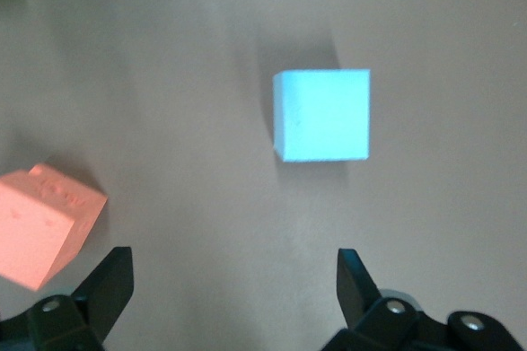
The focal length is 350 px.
Input: In a coordinate system for this image where y increases upward, would the pink block at (33, 220) get a lower y value than the placed light blue block at (320, 104)?
Output: Yes.
Input: If the photo is trimmed a little at a time from the top, which of the placed light blue block at (320, 104) or the pink block at (33, 220) gets cut off first?
Output: The placed light blue block.
Input: In a horizontally flipped copy of this photo, which side would the pink block at (33, 220) be on compared with the placed light blue block at (320, 104), left or right?
Output: Right.
Input: Which side of the pink block at (33, 220), right or left in the image, would need padding to protect it from a sideways knock against the placed light blue block at (320, 104)?
Output: Right.
